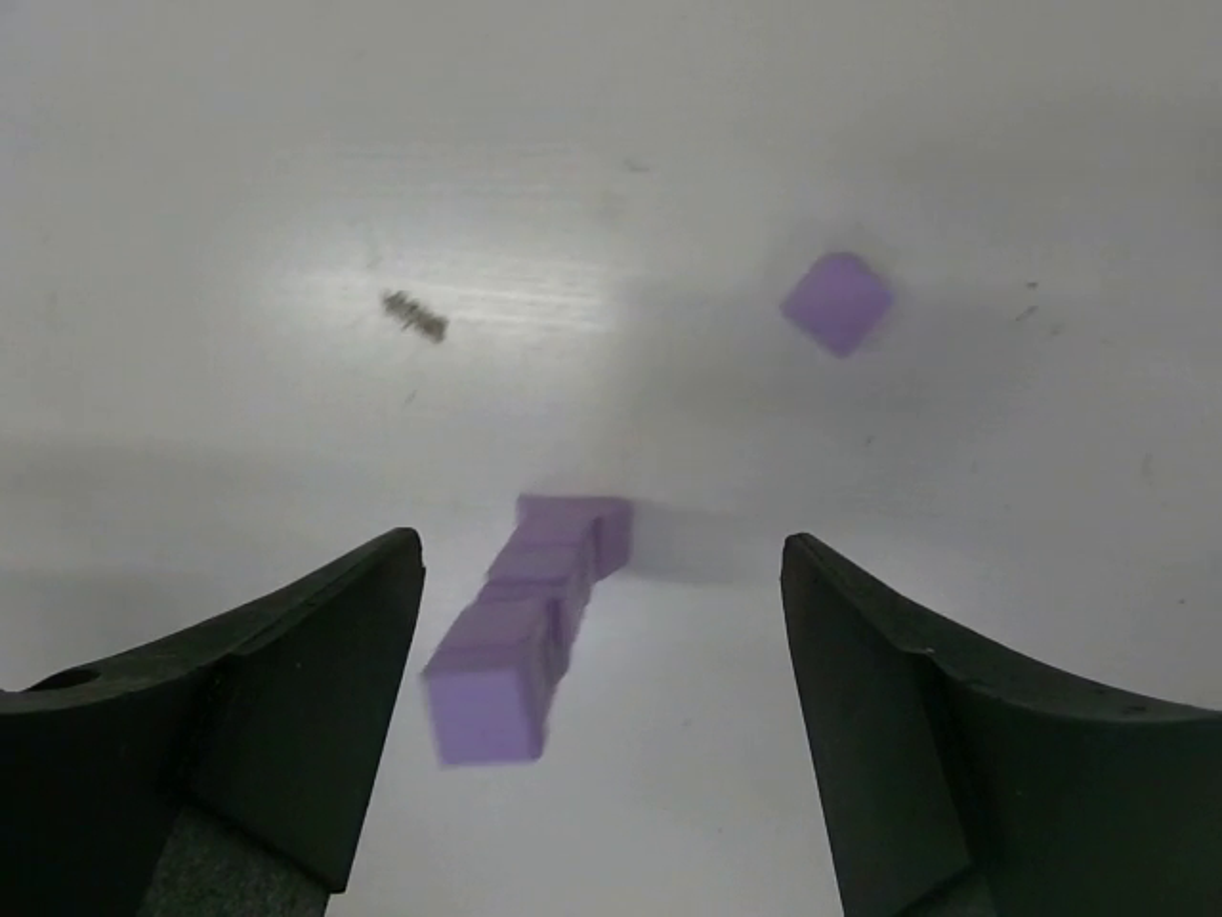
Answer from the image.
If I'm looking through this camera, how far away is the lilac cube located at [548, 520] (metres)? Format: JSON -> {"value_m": 0.319}
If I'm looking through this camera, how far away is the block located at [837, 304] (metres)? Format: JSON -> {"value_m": 0.283}
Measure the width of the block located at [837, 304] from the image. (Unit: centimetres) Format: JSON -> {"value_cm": 3.3}
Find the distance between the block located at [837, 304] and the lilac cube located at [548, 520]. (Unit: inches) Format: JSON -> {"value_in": 5.7}
